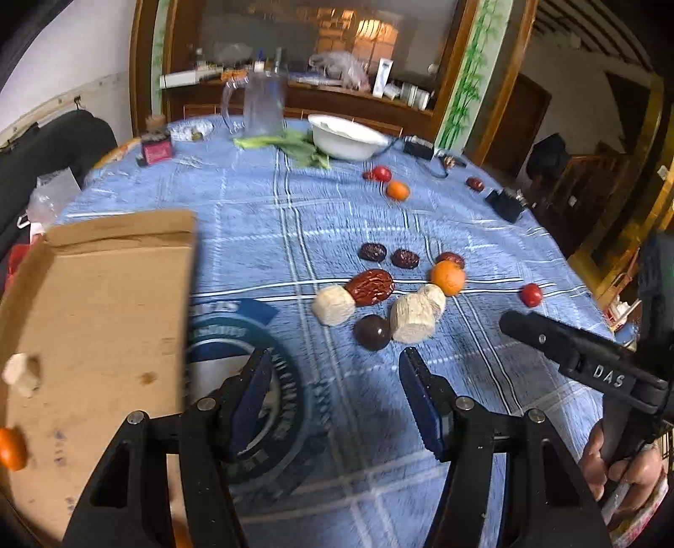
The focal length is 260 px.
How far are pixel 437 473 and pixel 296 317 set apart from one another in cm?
15.1

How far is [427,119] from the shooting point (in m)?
0.82

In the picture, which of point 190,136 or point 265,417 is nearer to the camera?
point 265,417

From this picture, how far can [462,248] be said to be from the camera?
0.30 meters

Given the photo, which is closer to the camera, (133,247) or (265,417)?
(265,417)

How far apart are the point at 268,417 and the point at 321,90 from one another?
39.34 inches

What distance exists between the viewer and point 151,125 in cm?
27.2

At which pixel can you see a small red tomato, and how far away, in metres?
(531, 294), 0.250 metres

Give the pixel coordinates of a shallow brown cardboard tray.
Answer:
[97,295]

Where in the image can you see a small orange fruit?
(12,449)

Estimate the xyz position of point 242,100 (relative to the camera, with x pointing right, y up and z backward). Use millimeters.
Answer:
(-373, 728, -793)

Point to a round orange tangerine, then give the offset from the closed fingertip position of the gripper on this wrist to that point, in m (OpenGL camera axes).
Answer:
[447, 277], offset (0.105, 0.041, -0.098)

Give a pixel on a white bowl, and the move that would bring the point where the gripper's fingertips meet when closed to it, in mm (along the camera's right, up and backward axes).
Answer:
(346, 137), offset (16, 266, -233)

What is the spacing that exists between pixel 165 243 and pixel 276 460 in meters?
0.21

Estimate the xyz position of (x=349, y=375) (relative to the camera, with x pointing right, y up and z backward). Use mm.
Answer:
(9, -62, -169)

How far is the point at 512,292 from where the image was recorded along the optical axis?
0.27m

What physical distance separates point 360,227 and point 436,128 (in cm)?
88.3

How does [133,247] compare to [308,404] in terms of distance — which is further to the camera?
[133,247]

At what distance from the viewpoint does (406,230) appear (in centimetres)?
29.9

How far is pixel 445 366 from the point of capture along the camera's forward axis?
0.614 ft

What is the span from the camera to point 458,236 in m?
0.31

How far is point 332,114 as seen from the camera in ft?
2.71

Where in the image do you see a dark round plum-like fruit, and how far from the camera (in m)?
(372, 332), 0.178 m
